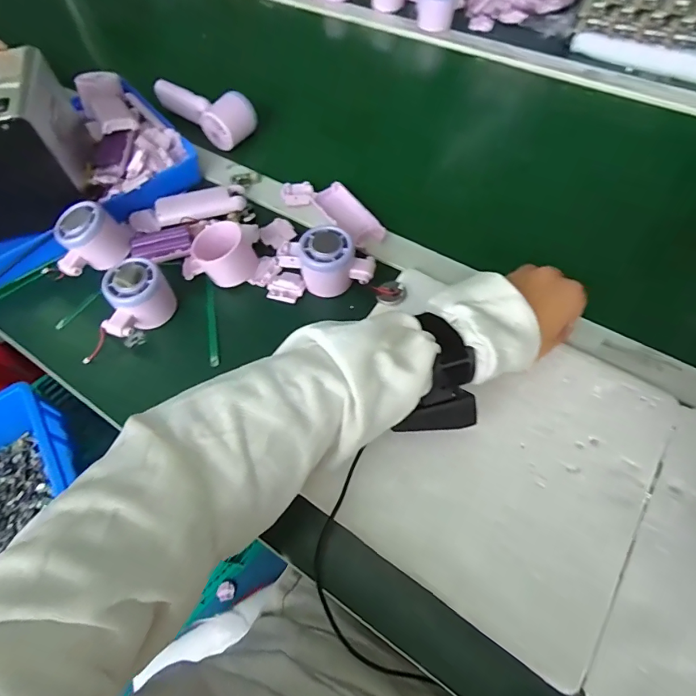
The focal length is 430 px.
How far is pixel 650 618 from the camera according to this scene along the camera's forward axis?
1.041 feet

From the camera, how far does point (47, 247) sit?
18.22 inches

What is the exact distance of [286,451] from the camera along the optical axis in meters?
0.268

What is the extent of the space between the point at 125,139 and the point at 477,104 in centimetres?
60.5

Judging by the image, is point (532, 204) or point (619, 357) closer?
point (619, 357)

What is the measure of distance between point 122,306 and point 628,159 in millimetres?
793

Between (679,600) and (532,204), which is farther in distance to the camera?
(532,204)

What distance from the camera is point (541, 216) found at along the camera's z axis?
2.719 feet

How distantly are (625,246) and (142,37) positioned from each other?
1.450 meters

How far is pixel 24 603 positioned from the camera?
6.66 inches

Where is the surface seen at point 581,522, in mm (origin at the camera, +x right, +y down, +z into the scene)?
(178, 134, 346)

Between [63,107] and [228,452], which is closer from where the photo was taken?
[228,452]

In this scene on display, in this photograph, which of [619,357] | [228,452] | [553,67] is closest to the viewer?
[228,452]

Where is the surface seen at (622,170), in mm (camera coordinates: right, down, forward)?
(453, -295, 733)

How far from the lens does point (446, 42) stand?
709mm

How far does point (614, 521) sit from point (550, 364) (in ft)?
0.446

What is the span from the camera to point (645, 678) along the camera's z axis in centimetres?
30.2

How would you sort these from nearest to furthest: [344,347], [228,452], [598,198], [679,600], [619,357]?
[228,452] → [344,347] → [679,600] → [619,357] → [598,198]

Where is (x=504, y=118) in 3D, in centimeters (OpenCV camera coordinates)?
(28.0, -41.3, 78.0)

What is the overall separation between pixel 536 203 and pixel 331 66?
489 mm

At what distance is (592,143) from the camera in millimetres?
743

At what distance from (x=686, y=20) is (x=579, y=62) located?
0.124 metres

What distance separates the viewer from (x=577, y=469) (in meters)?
0.364
